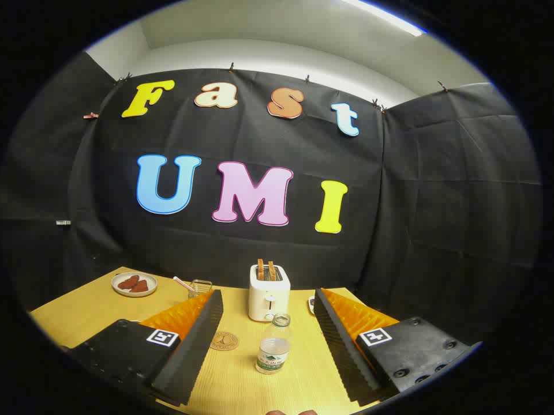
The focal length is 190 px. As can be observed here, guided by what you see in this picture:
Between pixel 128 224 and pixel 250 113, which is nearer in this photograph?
pixel 128 224

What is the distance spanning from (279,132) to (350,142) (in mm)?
407

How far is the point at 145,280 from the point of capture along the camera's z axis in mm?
590

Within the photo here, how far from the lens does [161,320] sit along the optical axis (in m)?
0.076

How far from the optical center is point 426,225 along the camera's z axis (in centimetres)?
71.8

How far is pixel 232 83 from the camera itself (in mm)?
844

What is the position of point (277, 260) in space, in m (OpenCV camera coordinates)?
(0.005, 0.283, 0.844)

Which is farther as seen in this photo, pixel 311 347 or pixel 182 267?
pixel 182 267

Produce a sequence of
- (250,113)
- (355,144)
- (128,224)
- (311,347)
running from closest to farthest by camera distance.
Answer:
(311,347)
(128,224)
(250,113)
(355,144)

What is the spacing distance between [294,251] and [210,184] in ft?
1.711

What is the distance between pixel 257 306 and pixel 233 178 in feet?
1.984

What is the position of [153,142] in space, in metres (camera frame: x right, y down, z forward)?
(-0.615, -0.389, 0.754)

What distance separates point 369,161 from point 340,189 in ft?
0.978

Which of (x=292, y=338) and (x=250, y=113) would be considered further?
(x=250, y=113)

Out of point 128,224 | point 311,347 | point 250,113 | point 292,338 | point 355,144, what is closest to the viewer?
point 311,347

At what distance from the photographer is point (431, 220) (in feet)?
2.283

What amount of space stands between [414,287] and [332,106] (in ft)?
4.048

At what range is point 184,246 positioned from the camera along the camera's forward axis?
0.759m

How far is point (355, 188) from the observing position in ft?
3.133

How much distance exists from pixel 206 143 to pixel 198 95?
38.2cm

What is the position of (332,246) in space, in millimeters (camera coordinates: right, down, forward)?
(281, 227, 912)

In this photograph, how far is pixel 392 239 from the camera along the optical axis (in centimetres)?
87.8

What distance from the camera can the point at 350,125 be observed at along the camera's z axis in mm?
965
